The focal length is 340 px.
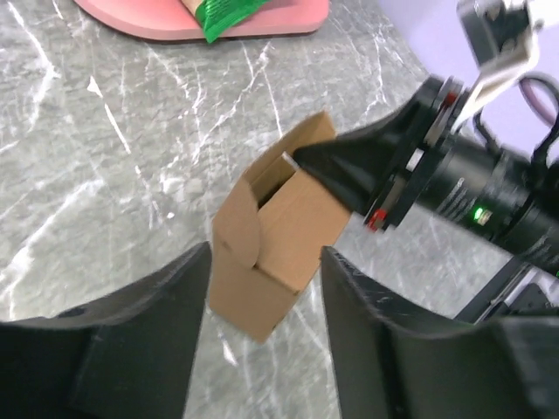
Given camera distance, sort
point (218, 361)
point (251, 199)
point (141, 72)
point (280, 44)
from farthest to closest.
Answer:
1. point (280, 44)
2. point (141, 72)
3. point (218, 361)
4. point (251, 199)

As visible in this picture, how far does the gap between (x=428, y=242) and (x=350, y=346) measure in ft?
1.397

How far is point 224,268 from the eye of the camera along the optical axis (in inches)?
9.80

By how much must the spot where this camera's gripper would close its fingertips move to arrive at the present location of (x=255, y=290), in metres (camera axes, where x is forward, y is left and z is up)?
(0.096, 0.010, -0.039)

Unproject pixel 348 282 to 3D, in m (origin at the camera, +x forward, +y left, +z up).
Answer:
(0.100, -0.020, -0.021)

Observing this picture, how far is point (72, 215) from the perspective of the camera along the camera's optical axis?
294mm

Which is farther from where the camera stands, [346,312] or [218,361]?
[218,361]

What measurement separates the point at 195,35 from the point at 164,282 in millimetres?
406

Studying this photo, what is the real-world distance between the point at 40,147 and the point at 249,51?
295mm

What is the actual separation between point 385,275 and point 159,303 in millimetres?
367

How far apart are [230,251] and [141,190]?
0.146 meters

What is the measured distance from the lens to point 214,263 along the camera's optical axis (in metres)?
0.256

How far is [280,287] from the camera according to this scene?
227 millimetres

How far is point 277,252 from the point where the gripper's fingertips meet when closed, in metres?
0.084

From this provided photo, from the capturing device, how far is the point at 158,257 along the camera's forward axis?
1.019 feet

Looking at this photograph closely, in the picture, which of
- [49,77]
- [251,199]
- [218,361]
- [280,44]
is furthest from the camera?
[280,44]

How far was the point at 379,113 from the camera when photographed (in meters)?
0.545

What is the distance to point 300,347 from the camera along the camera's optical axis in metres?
0.331

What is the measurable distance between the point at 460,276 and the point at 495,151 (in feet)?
0.996

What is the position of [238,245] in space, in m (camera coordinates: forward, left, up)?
(0.222, 0.026, -0.022)

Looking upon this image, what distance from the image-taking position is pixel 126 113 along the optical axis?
1.173ft

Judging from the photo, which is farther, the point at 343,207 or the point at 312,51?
the point at 312,51

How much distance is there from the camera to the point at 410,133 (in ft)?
0.700

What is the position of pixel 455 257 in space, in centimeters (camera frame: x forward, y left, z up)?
(47.7, -24.9, -6.4)

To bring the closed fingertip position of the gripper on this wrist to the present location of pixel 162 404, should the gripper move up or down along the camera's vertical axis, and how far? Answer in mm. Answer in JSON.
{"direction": "down", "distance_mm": 33}

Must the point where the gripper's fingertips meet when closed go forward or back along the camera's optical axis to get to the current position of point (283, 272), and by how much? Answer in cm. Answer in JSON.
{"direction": "forward", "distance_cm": 7.6}
